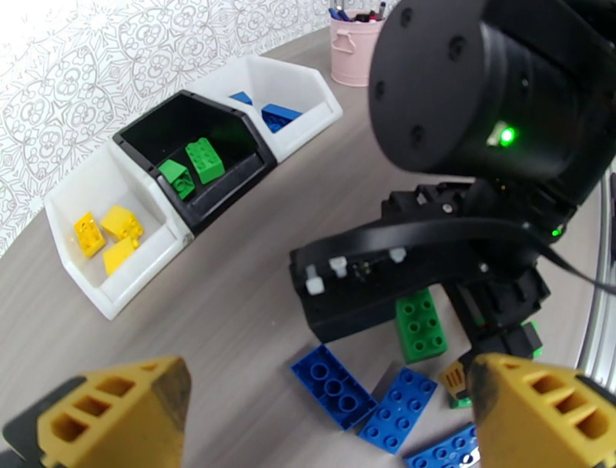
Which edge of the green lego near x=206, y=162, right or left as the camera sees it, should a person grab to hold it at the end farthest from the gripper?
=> Left.
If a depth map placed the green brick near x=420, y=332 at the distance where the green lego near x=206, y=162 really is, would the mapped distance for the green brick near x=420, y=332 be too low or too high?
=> Too high.
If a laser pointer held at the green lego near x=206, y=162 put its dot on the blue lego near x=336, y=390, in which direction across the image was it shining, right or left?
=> Right.
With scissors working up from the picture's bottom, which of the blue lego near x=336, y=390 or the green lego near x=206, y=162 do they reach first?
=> The blue lego.
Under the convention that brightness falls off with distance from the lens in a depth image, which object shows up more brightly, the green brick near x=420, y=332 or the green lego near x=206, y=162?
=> The green brick.
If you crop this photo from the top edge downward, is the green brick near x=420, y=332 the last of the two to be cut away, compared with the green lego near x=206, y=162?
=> Yes.
